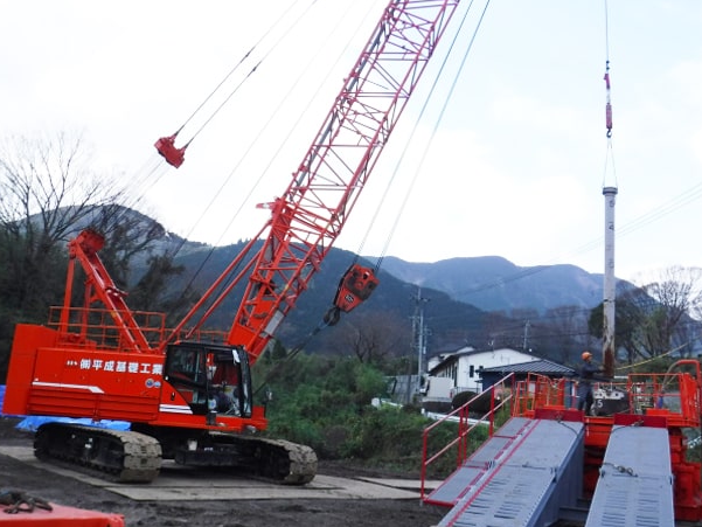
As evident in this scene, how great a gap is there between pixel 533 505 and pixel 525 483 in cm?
74

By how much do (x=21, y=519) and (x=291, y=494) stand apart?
704cm

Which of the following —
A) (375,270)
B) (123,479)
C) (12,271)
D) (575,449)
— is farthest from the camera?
(12,271)

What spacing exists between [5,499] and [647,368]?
41.7 m

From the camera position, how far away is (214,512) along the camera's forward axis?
37.2ft

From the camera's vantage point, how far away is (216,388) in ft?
51.0

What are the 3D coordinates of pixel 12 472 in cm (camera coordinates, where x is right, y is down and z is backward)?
(-633, 391, -1458)

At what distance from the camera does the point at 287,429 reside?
2714 cm

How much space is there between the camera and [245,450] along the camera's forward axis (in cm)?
1662

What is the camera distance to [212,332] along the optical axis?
1722 cm

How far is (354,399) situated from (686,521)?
24.4 metres

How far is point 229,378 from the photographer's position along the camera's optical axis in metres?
15.8

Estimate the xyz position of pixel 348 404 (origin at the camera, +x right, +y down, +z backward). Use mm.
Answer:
(-100, 6092, -33497)

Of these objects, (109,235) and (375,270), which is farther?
(109,235)

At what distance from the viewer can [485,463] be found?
1001 centimetres

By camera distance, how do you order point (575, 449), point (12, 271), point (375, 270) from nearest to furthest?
point (575, 449) < point (375, 270) < point (12, 271)

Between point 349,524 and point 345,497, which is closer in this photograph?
point 349,524

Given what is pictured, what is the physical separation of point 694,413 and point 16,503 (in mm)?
9608

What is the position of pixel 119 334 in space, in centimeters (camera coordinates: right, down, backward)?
(-493, 152, -1655)

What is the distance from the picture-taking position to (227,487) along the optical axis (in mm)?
14544

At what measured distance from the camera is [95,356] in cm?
1513

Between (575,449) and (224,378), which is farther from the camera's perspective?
(224,378)

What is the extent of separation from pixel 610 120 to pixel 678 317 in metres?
50.4
